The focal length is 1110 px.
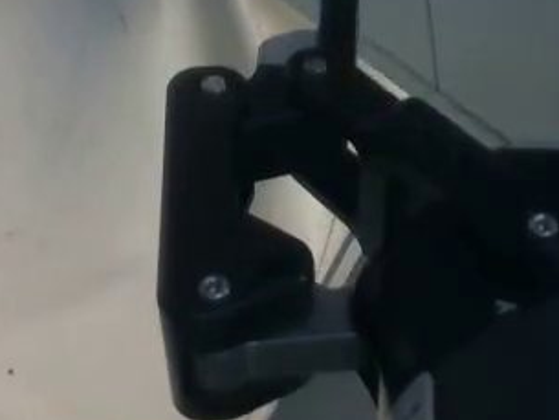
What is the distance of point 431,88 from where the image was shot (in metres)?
0.45

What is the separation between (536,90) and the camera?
38.5cm

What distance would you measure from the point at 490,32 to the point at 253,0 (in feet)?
0.69

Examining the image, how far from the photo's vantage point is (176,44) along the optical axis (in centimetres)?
57.4

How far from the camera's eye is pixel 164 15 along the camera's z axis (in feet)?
1.83

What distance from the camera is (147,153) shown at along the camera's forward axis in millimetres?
609

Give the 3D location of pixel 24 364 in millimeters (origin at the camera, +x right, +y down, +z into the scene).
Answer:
(-141, 85, 656)

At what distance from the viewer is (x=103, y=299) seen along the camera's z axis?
661 millimetres

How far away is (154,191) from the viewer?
0.63 m

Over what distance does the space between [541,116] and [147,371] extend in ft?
1.31

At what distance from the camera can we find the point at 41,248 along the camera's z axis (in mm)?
610

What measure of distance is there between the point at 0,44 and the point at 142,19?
0.224 ft

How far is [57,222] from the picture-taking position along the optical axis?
60.5 centimetres

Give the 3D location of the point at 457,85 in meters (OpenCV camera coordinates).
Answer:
(0.070, -0.049, 0.434)

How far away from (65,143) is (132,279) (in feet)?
0.39

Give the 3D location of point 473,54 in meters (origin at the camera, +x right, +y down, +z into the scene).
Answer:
(0.072, -0.058, 0.408)

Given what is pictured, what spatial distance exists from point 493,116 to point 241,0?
193mm
